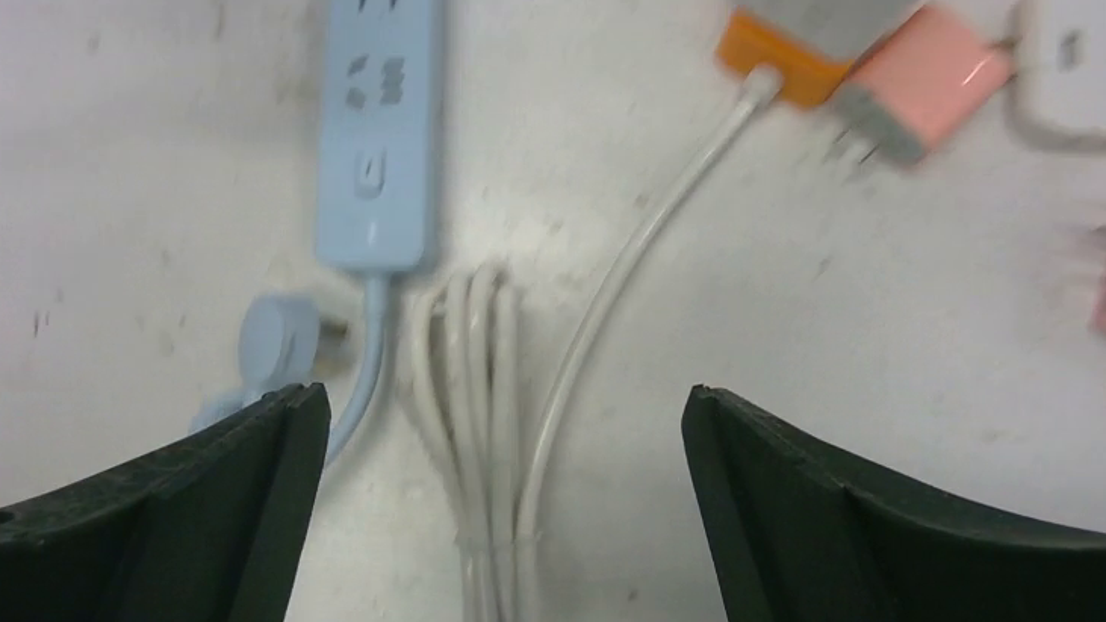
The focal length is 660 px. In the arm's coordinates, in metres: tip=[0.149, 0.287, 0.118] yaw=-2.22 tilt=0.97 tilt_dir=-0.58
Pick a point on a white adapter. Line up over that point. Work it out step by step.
White adapter: pixel (835, 0)
Going straight down, the gripper lands at: (537, 389)
Gap right in the image ≈ 0.099 m
Gap up in the image ≈ 0.121 m
Image right, in the arm's axes = (cos(yaw), sin(yaw)) = (cos(-2.22), sin(-2.22)) = (-0.605, -0.797)
Image up, in the arm's axes = (-sin(yaw), cos(yaw)) = (0.797, -0.605)
Move = gap right · image right + gap up · image up = 0.099 · (-0.605, -0.797) + 0.121 · (0.797, -0.605) = (0.037, -0.152) m
Goal = tip + move = (0.149, 0.287) + (0.037, -0.152) = (0.186, 0.135) m
Distance to move = √(0.037² + (-0.152)²) = 0.156 m
Lined up before the move (within 0.02 m)? 0.156 ≥ 0.02, so no
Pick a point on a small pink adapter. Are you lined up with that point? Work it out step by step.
Small pink adapter: pixel (934, 70)
Going straight down, the gripper lands at: (537, 389)
Gap right in the image ≈ 0.149 m
Gap up in the image ≈ 0.117 m
Image right, in the arm's axes = (cos(yaw), sin(yaw)) = (cos(-2.22), sin(-2.22)) = (-0.605, -0.797)
Image up, in the arm's axes = (-sin(yaw), cos(yaw)) = (0.797, -0.605)
Move = gap right · image right + gap up · image up = 0.149 · (-0.605, -0.797) + 0.117 · (0.797, -0.605) = (0.003, -0.190) m
Goal = tip + move = (0.149, 0.287) + (0.003, -0.190) = (0.152, 0.097) m
Distance to move = √(0.003² + (-0.190)²) = 0.190 m
Lined up (within 0.02 m)? 0.190 ≥ 0.02, so no
